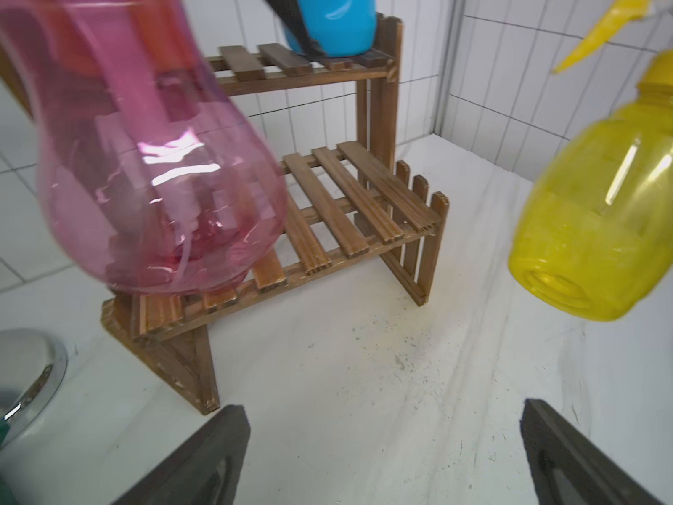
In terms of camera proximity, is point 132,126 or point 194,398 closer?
point 132,126

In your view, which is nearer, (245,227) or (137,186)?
(137,186)

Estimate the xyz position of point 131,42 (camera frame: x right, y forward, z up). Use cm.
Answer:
(-9.6, 15.0, 9.4)

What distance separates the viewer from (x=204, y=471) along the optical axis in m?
0.078

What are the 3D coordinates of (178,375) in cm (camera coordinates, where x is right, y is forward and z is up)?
(-14.0, 27.6, -10.4)

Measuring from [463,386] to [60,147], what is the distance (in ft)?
1.252

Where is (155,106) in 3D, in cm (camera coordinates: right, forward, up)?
(-9.5, 16.6, 7.3)

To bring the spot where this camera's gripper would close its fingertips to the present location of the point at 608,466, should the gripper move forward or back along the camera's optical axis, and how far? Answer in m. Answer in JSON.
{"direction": "back", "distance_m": 0.037}

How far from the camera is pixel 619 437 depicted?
264 mm

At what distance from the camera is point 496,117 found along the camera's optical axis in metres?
0.644

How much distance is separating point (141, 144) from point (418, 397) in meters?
0.320

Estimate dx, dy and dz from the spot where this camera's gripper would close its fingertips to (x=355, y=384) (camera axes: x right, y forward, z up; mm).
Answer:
(11, 231, -92)

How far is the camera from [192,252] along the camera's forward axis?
0.654 feet

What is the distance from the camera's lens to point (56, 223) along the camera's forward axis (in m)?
0.186

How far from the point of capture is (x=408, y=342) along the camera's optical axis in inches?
13.94

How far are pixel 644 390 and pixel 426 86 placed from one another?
2.455 ft

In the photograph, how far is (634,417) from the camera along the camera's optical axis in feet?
0.901

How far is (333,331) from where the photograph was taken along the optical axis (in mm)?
373

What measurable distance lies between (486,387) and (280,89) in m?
0.356

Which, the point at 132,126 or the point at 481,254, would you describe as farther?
the point at 481,254

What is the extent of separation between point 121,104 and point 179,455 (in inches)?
6.35

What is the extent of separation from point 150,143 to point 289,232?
128mm

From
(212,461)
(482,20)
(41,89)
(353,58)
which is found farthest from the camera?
(482,20)

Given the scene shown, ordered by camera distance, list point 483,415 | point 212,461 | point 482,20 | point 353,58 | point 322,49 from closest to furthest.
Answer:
1. point 212,461
2. point 322,49
3. point 353,58
4. point 483,415
5. point 482,20

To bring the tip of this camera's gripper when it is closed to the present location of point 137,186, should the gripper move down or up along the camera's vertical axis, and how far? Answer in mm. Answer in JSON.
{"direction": "up", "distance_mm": 86}

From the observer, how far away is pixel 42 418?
333mm

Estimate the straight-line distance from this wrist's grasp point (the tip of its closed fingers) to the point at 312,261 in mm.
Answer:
165
